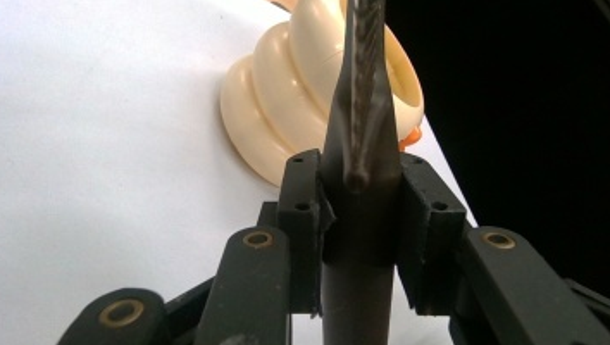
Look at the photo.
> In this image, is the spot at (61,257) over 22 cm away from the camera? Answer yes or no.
no
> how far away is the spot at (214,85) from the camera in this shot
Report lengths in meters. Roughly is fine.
It's roughly 0.25 m from the lens.
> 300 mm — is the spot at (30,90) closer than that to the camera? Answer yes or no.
yes
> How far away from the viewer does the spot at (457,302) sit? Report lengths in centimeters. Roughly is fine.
I'd estimate 7 cm.
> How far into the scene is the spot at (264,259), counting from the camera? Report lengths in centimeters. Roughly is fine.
Looks like 7 cm.
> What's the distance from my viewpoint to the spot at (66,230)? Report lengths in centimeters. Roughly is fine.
Maybe 15 cm.
